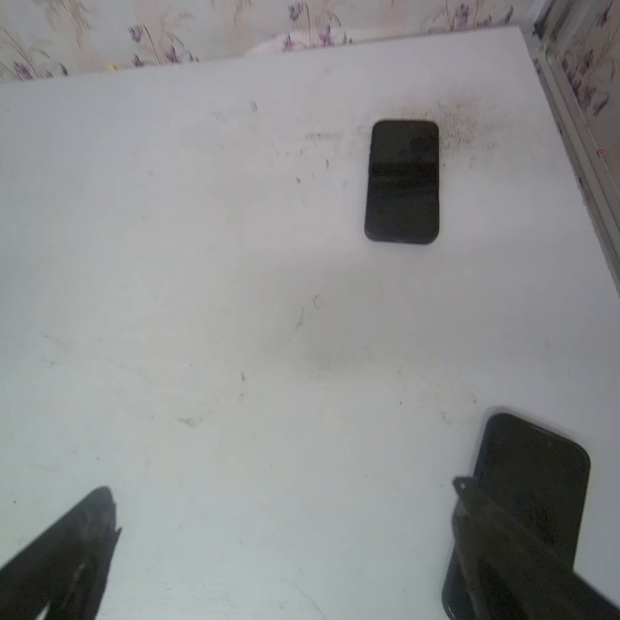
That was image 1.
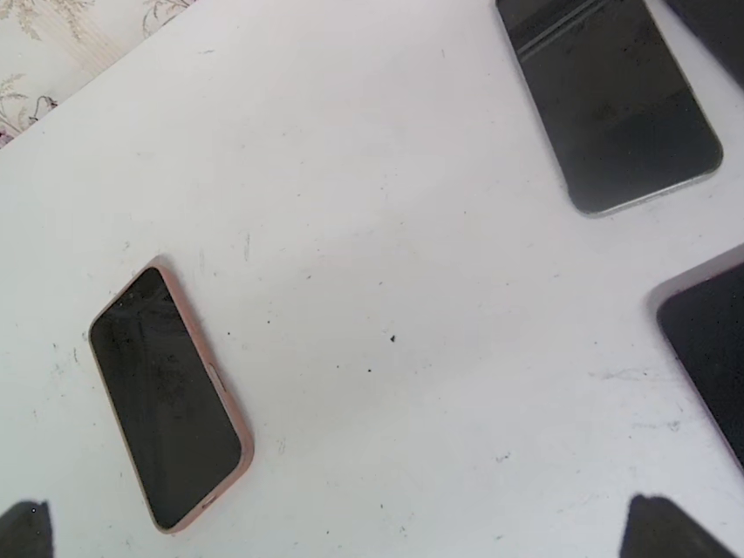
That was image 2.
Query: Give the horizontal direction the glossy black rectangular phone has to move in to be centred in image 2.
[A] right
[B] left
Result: A
